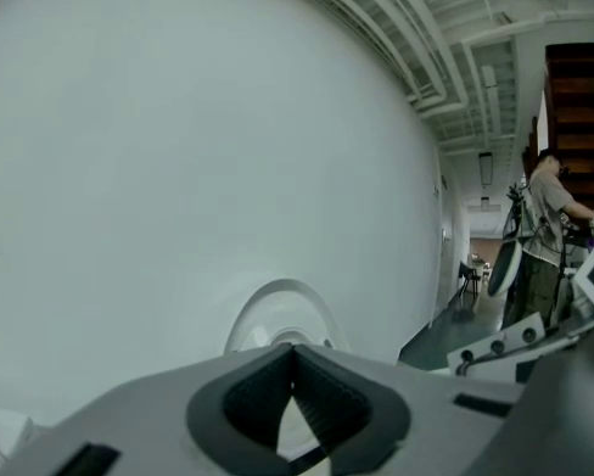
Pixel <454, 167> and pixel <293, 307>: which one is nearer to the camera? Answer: pixel <293, 307>
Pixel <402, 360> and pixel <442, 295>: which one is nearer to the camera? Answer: pixel <402, 360>
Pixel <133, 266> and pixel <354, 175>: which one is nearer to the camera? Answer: pixel <133, 266>
